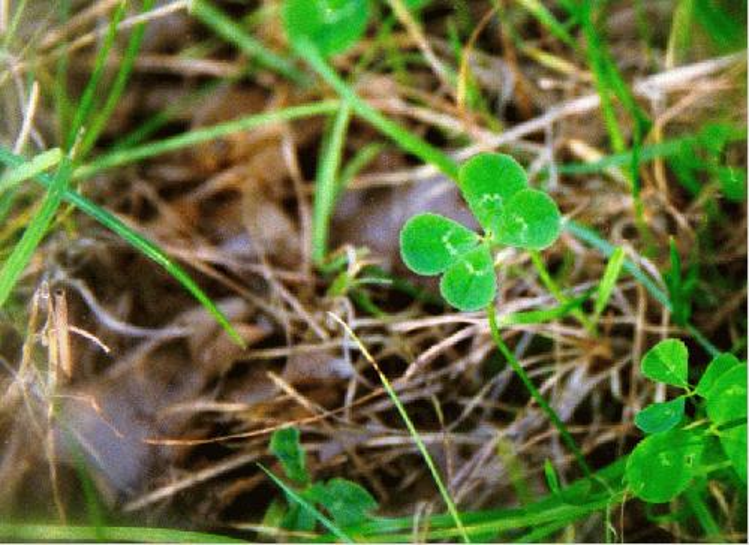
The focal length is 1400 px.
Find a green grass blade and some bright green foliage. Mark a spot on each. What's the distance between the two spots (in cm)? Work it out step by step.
Green grass blade: at (202, 136), depth: about 21.6 cm
Bright green foliage: at (498, 225), depth: about 17.9 cm
Gap across the image: about 4.5 cm
Depth gap = 21.6 - 17.9 = 3.7 cm
Distance = sqrt(gap across the image^2 + depth gap^2) = sqrt(4.5^2 + 3.7^2) = 5.8 cm
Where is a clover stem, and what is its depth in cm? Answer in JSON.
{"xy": [535, 391], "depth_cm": 18.3}
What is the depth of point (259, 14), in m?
0.246
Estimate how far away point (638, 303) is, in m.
0.208
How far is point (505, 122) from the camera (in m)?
0.236
